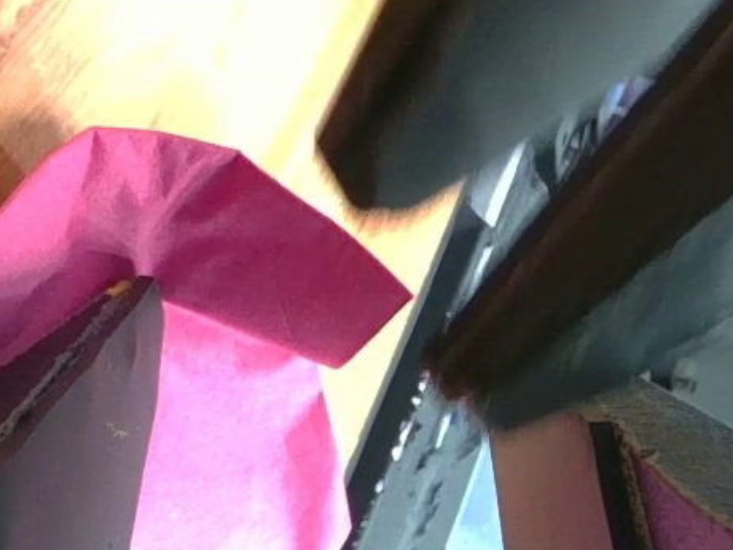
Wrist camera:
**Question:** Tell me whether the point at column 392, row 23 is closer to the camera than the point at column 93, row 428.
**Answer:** yes

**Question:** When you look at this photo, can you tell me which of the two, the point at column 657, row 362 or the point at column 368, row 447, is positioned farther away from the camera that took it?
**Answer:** the point at column 368, row 447

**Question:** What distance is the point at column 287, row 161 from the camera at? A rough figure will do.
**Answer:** 0.20 meters

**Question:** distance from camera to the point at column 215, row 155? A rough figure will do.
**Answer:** 0.13 meters

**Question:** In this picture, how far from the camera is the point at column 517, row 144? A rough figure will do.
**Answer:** 0.09 meters

